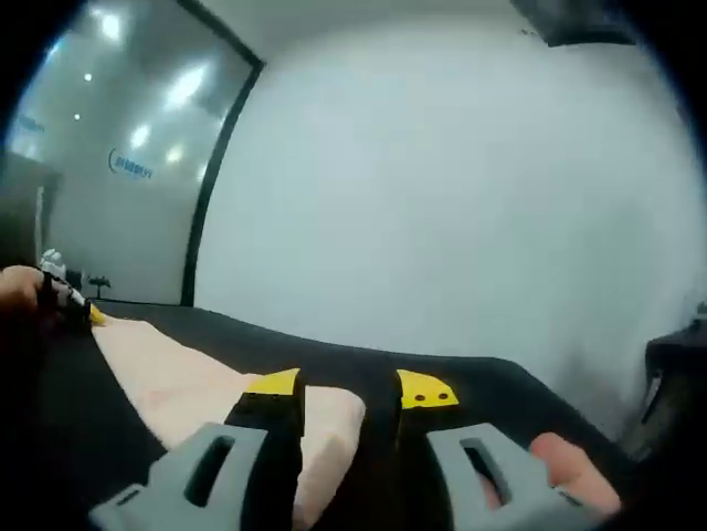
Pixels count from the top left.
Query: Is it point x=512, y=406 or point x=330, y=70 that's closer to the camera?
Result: point x=512, y=406
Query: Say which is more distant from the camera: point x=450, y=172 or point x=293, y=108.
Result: point x=293, y=108
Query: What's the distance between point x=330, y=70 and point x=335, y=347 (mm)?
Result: about 1168 mm
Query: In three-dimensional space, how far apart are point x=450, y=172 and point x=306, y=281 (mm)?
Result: about 545 mm
